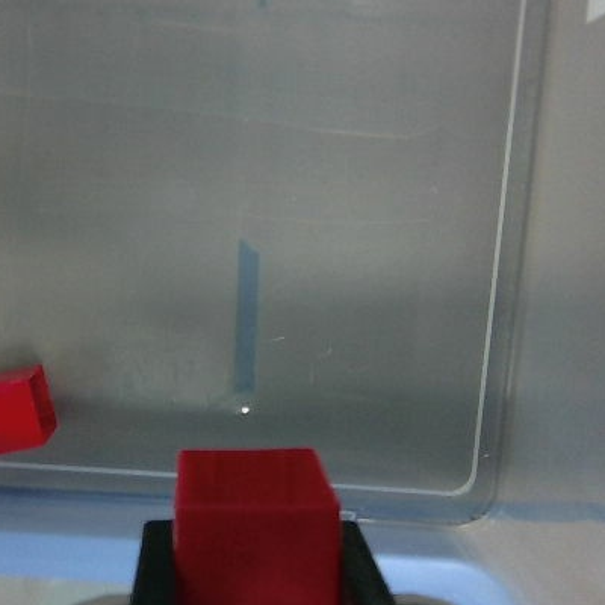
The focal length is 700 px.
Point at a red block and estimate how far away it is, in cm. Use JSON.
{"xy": [257, 513], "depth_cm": 13.4}
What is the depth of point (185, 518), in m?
0.13
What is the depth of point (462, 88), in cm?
32.9
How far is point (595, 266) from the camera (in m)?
0.33
